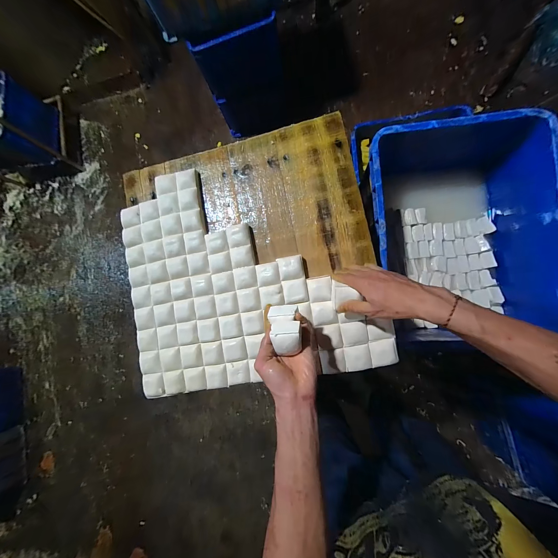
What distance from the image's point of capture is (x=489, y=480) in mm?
1100

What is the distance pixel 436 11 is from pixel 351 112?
0.655 metres

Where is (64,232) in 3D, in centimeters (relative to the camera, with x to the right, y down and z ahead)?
(-141.6, -30.7, 159.6)

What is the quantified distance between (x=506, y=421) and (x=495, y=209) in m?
0.807

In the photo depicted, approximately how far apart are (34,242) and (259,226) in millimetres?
1995

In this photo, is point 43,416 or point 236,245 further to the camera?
point 43,416

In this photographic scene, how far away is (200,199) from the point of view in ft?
1.731

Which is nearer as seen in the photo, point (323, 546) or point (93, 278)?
point (323, 546)

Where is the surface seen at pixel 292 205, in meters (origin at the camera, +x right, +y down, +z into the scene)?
(0.028, -0.152, 0.505)

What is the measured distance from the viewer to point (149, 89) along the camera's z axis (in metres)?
1.540

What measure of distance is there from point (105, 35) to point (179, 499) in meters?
2.830

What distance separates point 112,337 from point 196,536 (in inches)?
48.19

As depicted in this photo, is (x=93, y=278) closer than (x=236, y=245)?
No

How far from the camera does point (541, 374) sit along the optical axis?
263 millimetres

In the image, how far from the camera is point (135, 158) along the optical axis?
155.3 cm

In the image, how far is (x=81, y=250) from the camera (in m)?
1.575

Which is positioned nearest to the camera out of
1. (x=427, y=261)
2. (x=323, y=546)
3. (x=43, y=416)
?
(x=323, y=546)

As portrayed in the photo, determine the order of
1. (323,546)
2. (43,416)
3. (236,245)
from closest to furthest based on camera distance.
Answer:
(323,546) < (236,245) < (43,416)

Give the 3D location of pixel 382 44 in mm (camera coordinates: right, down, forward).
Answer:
(562, -1268, 1308)

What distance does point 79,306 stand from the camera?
153.4 centimetres

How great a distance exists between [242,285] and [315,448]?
29.3cm

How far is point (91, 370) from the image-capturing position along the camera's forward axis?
58.19 inches

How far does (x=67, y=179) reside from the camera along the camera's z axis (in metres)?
1.617
